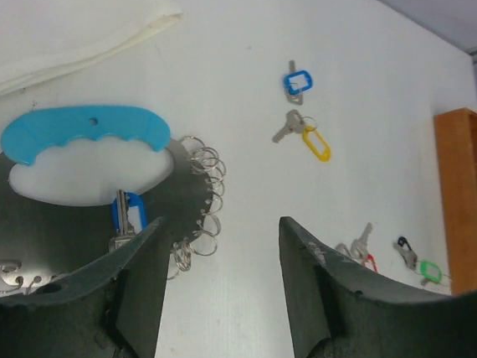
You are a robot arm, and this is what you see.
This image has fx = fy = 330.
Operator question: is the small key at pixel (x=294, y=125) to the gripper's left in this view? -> no
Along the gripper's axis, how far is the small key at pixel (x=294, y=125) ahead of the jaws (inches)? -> 7.6
